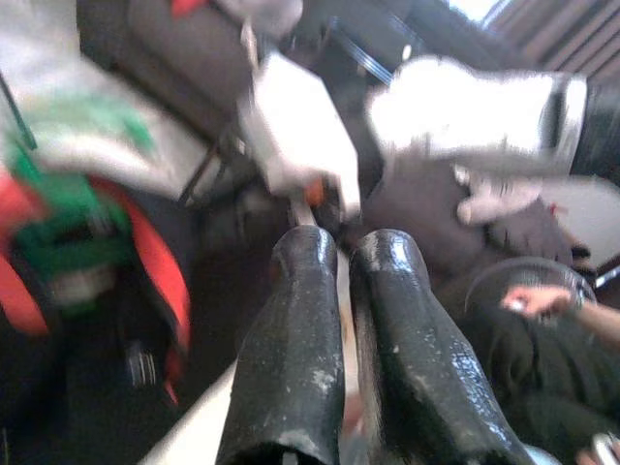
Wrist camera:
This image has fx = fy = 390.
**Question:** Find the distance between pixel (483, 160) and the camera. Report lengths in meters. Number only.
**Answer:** 0.271

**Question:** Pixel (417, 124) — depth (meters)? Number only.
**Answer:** 0.260

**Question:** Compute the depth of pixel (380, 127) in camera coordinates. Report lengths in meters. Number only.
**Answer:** 0.260

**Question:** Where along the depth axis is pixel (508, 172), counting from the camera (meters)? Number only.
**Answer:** 0.278

